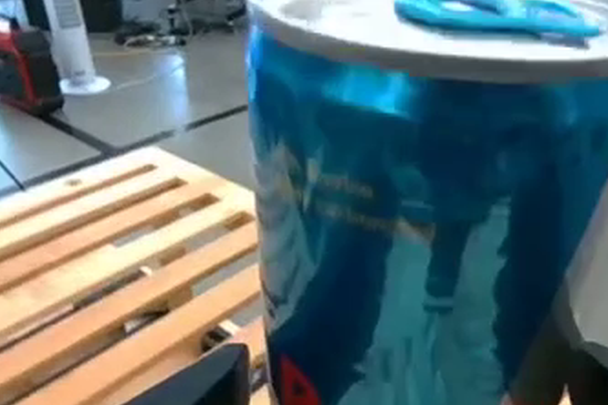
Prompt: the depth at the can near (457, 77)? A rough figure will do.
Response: About 63 millimeters

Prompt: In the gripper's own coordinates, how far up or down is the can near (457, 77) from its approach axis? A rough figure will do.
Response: 52 millimeters up

